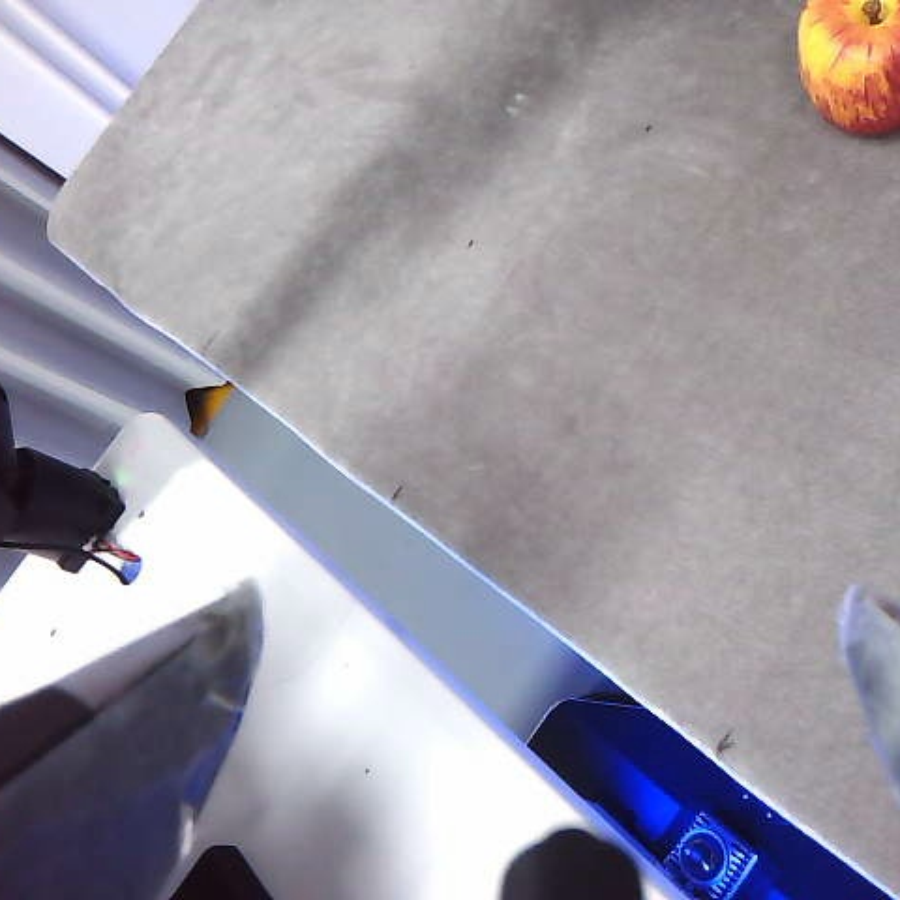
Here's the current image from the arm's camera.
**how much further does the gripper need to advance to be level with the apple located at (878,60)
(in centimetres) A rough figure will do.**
Something like 27 cm.

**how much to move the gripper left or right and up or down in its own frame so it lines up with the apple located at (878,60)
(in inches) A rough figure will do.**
Move the gripper 5 in right and 4 in up.

